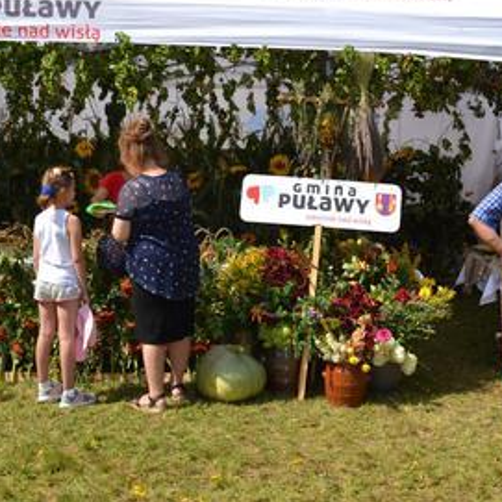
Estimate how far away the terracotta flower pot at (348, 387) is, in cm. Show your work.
Endpoints: (322, 378), (369, 378)
True span ≈ 26.0 cm
Apparent span = 369 − 322 = 47 px
Focal length ≈ 1030 px
Distance from the camera = focal length × true span / apparent span = 1030 × 26.0 / 47 = 569.8 cm
